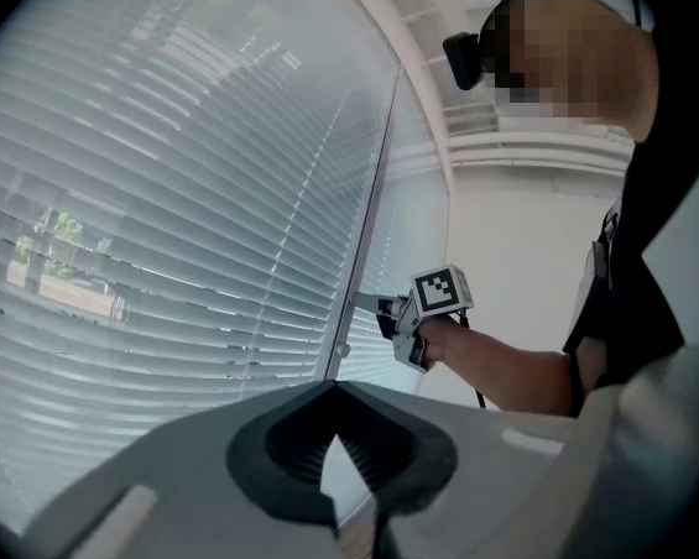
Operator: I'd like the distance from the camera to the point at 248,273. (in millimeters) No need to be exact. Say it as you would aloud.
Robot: Two hundred thirty-three millimetres.
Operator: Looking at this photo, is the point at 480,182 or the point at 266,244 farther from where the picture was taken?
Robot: The point at 480,182.
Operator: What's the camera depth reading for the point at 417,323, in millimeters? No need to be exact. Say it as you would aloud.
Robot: Two hundred fifty-nine millimetres.
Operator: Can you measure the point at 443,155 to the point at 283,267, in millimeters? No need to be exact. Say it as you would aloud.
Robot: One thousand five hundred ninety millimetres.
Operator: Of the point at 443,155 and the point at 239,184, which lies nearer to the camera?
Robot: The point at 239,184.
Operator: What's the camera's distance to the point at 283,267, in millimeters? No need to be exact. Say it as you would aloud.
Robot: Two hundred eighty millimetres.
